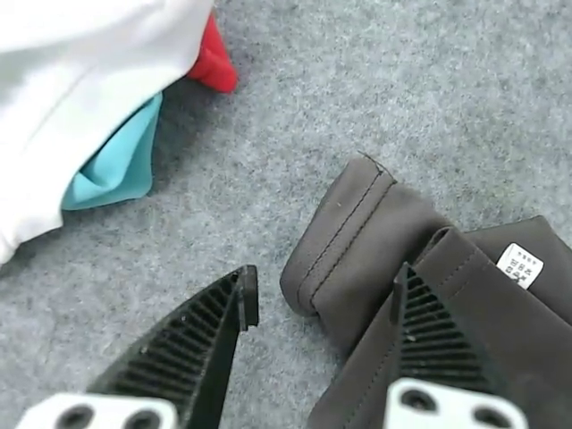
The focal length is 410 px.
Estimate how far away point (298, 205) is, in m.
0.17
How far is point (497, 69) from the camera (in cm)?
17.5
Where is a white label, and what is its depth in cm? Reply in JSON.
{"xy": [517, 263], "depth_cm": 14.8}
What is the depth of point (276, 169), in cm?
16.6
